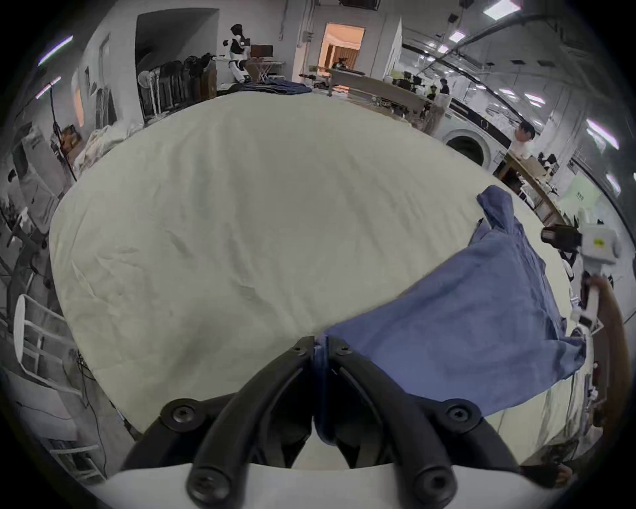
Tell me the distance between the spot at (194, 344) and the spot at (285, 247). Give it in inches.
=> 4.5 in
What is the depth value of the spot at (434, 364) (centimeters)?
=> 11.1 cm
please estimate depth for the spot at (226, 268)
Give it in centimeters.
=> 14.9 cm
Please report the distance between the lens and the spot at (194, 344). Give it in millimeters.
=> 111 mm
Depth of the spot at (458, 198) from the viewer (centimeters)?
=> 31.8 cm
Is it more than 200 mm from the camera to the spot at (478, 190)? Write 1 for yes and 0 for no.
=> 1
